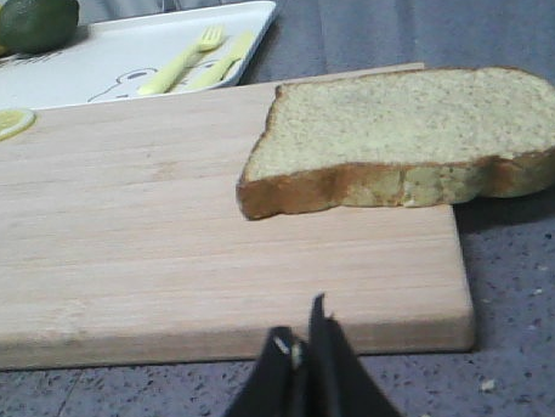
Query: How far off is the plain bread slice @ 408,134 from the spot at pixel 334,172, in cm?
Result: 4.2 cm.
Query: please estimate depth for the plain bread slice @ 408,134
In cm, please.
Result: 26.8 cm.
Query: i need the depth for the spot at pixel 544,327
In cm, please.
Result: 19.9 cm.
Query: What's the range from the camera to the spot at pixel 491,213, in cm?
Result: 26.3 cm.
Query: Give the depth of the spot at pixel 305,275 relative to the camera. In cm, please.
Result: 22.2 cm.
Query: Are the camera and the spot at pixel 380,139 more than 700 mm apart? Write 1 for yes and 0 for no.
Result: 0
